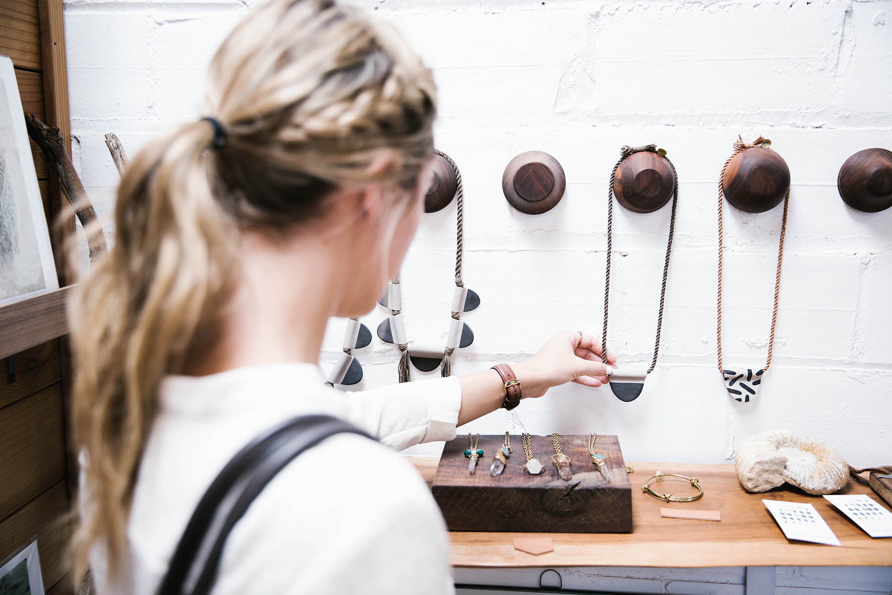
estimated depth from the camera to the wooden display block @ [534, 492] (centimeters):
82.0
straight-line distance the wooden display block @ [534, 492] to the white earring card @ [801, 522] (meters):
0.317
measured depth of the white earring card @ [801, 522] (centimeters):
80.9
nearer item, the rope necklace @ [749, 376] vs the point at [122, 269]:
point at [122, 269]
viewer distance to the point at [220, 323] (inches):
18.6
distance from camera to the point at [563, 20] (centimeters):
92.1
